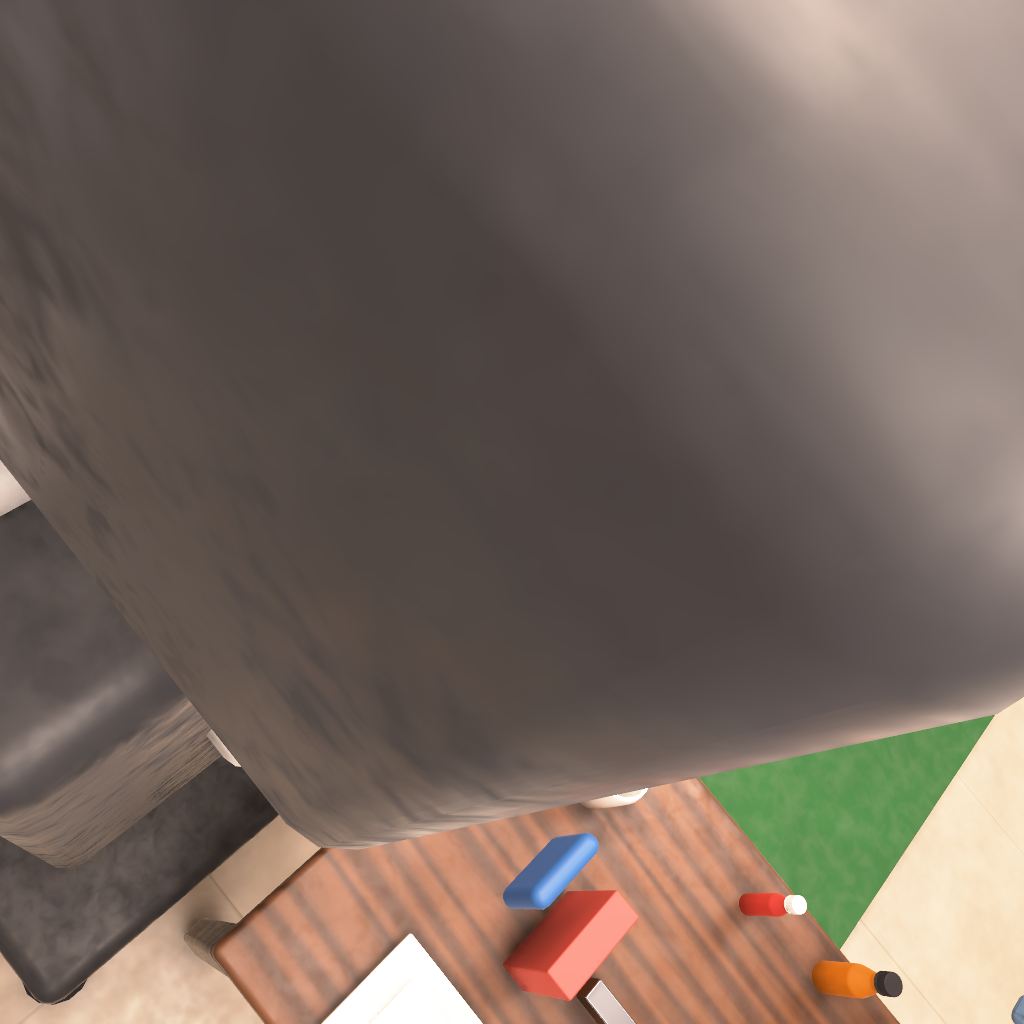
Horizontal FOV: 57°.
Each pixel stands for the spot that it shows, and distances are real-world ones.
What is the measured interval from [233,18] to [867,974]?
4.278 ft

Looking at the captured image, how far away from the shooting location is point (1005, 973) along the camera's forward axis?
2228 mm

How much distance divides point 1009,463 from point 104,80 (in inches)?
6.69

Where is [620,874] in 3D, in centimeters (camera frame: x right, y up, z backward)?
(13.8, -46.3, -119.3)

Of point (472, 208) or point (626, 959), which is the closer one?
point (472, 208)

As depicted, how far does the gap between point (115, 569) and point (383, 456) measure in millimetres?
299

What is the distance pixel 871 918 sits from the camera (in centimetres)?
214.9

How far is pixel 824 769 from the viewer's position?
2.23 m

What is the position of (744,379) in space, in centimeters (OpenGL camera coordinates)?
(2.8, 1.6, -11.4)

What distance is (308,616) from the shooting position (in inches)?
10.52

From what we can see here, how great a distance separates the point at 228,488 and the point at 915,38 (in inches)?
7.73

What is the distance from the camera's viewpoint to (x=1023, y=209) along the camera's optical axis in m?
0.11

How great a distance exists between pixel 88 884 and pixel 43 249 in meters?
1.47

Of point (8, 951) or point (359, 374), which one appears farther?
point (8, 951)

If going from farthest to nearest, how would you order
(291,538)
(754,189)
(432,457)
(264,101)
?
(291,538) → (432,457) → (264,101) → (754,189)

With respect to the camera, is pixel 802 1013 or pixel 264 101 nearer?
pixel 264 101

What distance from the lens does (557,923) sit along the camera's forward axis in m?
1.08

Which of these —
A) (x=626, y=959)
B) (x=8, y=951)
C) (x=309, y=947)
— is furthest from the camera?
(x=8, y=951)

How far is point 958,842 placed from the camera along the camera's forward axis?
2.32 metres

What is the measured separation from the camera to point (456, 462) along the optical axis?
162 millimetres

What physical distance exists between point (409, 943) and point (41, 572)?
670mm

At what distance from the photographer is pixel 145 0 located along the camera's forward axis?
0.15m

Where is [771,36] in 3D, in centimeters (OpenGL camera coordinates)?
(3.1, 5.6, -11.1)
